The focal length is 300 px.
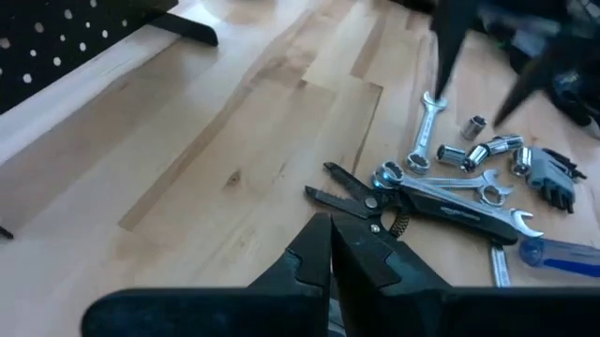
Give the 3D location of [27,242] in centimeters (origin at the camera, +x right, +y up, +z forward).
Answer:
(-16.1, -4.2, 17.5)

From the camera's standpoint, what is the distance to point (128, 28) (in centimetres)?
28.2

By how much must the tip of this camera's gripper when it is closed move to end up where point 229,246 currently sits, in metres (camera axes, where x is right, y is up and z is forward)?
(-0.058, -0.030, 0.087)

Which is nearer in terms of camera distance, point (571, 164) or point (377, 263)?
point (377, 263)

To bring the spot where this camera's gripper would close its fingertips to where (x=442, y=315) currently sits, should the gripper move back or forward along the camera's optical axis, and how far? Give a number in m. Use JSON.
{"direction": "back", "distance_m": 0.072}

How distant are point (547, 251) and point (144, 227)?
0.28 meters

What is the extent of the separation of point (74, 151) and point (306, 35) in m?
0.30

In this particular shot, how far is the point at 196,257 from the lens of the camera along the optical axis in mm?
189

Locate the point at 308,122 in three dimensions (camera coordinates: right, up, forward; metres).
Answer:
(0.006, 0.047, 0.289)

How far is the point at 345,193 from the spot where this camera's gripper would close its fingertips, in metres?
0.13

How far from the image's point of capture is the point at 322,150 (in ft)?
0.88

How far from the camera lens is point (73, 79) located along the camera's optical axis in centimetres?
26.6

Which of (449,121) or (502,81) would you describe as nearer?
(449,121)

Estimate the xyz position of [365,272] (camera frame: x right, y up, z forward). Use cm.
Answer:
(1.3, -2.2, 6.5)

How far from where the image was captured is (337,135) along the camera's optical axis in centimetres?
28.5

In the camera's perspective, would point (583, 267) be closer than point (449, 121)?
Yes

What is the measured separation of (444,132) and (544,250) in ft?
0.48

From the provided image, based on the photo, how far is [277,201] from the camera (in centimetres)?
22.6

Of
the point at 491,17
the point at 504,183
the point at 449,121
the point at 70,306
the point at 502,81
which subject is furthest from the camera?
the point at 502,81

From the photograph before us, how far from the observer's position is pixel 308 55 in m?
0.36

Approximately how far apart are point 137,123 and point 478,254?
0.29 meters

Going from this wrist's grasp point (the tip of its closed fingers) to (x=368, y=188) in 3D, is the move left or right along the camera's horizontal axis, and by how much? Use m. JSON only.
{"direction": "right", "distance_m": 0.042}

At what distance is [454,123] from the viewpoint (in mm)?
332

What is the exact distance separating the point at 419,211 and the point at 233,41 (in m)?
0.28

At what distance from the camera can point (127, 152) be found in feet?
0.75

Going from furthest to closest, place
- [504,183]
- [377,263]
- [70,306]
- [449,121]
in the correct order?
[449,121] > [504,183] > [70,306] > [377,263]

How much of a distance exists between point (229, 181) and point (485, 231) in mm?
198
